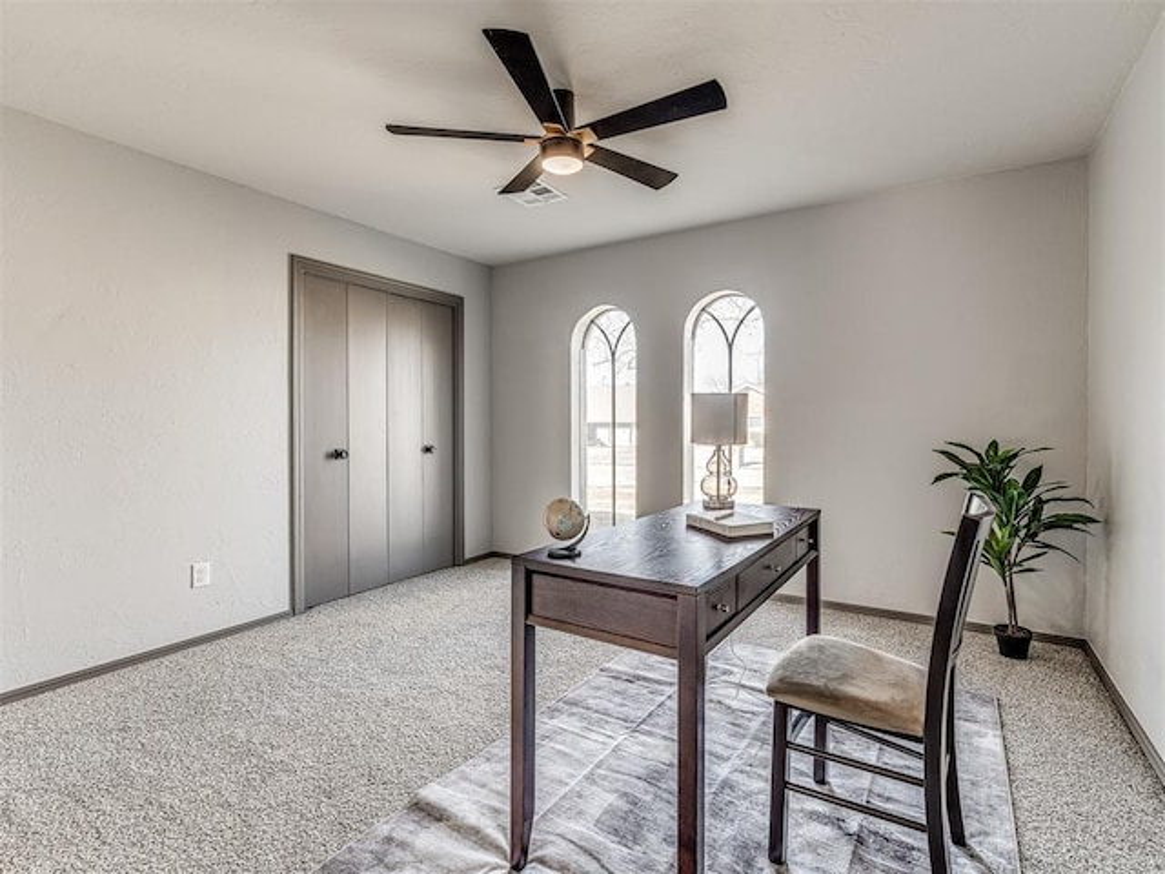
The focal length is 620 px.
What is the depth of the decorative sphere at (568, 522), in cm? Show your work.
Edges: (565, 496), (565, 541)
Actual size ≈ 12.2 cm
Size in pixels = 541 - 496 = 45 px
Depth = focal length × actual size / size in pixels = 620 × 12.2 / 45 = 168.1 cm
